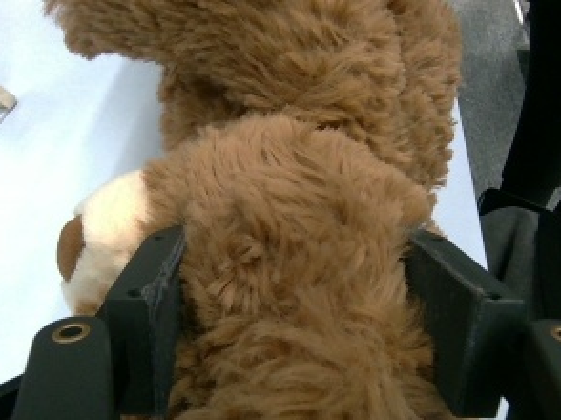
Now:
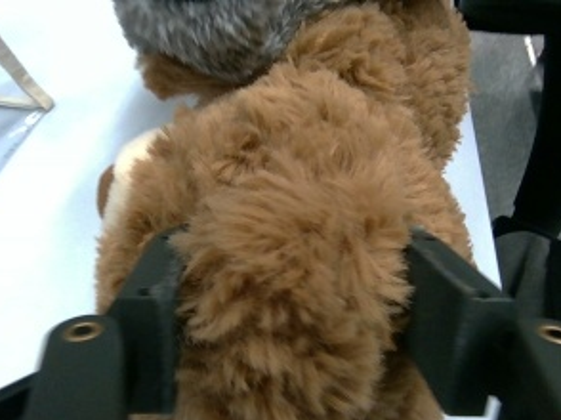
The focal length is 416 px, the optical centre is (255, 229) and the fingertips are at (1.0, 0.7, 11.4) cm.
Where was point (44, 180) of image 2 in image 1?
[13, 186]
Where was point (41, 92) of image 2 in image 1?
[0, 90]
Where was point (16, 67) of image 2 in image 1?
out of view
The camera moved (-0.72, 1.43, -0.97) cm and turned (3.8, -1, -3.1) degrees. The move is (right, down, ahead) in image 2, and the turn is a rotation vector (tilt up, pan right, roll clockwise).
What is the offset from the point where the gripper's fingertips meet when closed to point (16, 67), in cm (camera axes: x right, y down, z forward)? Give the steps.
In image 1: out of view, so can't triangulate
Depth by eye ≈ 26.9 cm
Right of the camera ≈ -15.7 cm
Down from the camera ≈ -10.6 cm
From the fingertips = (right, down, depth) - fingertips = (-15.7, -10.6, 26.9) - (1.0, 0.7, 11.4) = (-16.7, -11.3, 15.5) cm
Between the fingers? no
